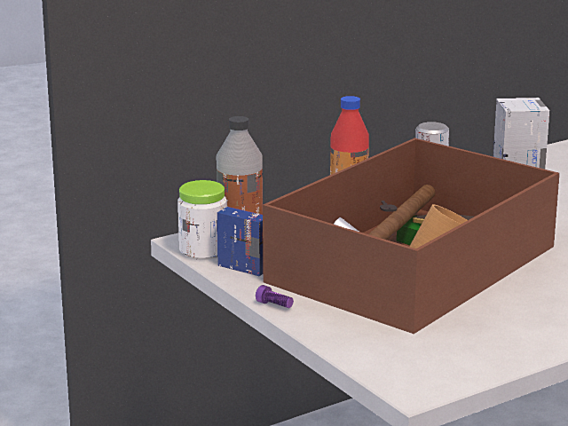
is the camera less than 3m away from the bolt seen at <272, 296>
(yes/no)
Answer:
yes
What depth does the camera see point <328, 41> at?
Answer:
Depth: 2.58m.
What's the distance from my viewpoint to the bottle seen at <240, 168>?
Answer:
About 2.04m from the camera.
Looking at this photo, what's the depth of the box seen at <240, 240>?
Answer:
About 1.97m.
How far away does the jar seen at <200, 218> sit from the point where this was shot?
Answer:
Estimated at 2.00m.
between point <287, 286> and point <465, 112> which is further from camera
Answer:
Point <465, 112> is the farther one.
